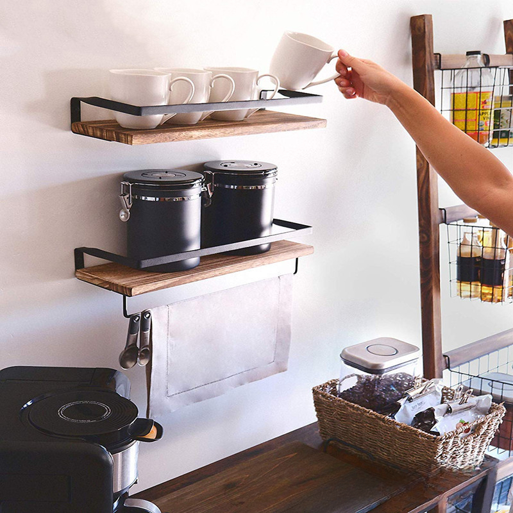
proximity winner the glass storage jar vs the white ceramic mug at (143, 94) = white ceramic mug
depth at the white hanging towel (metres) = 2.0
